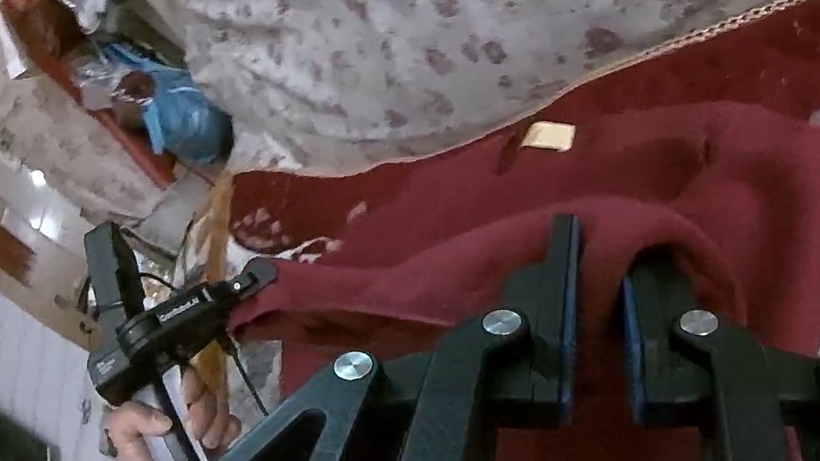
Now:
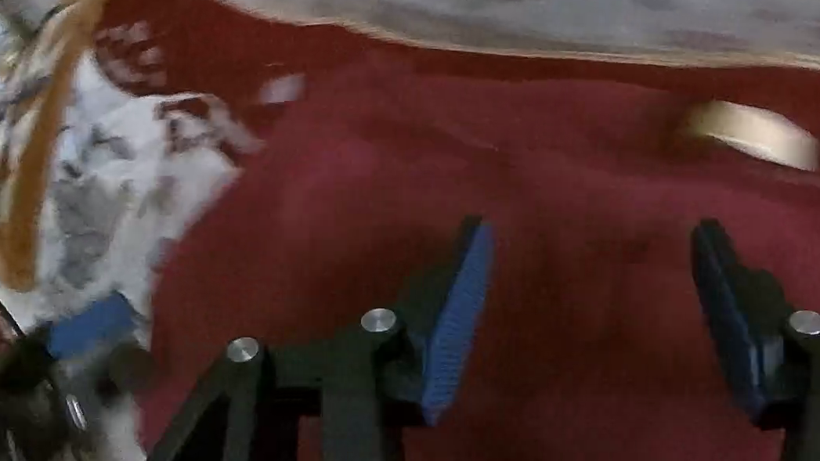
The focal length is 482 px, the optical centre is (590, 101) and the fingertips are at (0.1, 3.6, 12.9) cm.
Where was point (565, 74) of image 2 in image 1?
[483, 142]
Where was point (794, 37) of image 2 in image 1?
[579, 64]
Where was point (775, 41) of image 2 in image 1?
[575, 72]
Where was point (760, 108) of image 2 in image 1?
[550, 119]
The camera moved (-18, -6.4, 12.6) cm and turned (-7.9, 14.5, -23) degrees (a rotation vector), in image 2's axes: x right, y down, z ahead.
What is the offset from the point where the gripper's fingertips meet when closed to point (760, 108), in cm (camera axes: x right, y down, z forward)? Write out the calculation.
Same point in image 1: (550, 119)
Lens distortion: small
Corrected for the turn = (550, 119) rotated by (7.9, -14.5, 23) degrees = (434, 9)
Shift in x = 434 − 760 = -326 px
Pixels from centre = 434 − 590 = -156 px
Depth = (focal length × move right − pixels from centre × move ahead) ÷ shift = (482 × (-18) − (-156) × 12.6) ÷ (-326) = (-8676 − (-1965.6)) ÷ (-326) = -6710.4 ÷ (-326) = 20.6 cm
Right of the camera ≈ 7.6 cm
Down from the camera ≈ 0.3 cm
Offset = (right, down, depth) − fingertips = (7.6, 0.3, 20.6) − (0.1, 3.6, 12.9) = (7.5, -3.3, 7.7) cm
Between the fingers? no
